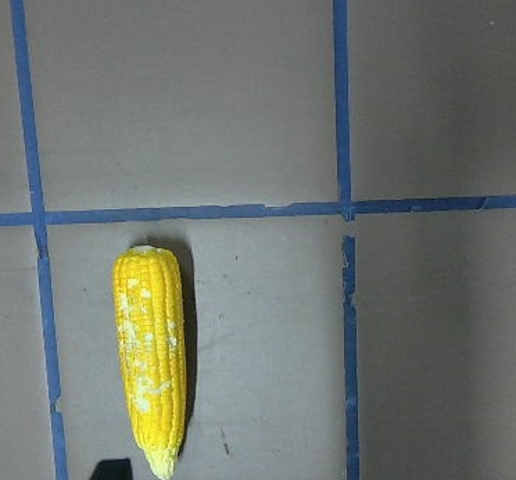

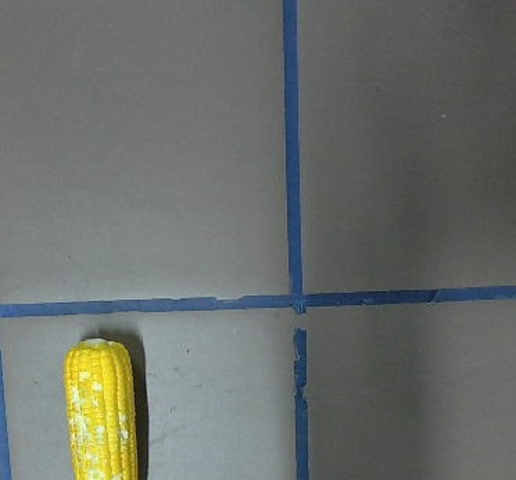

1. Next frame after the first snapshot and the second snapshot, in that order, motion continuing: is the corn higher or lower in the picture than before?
lower
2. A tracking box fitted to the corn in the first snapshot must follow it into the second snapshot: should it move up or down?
down
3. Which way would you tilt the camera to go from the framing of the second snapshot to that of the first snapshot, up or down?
down
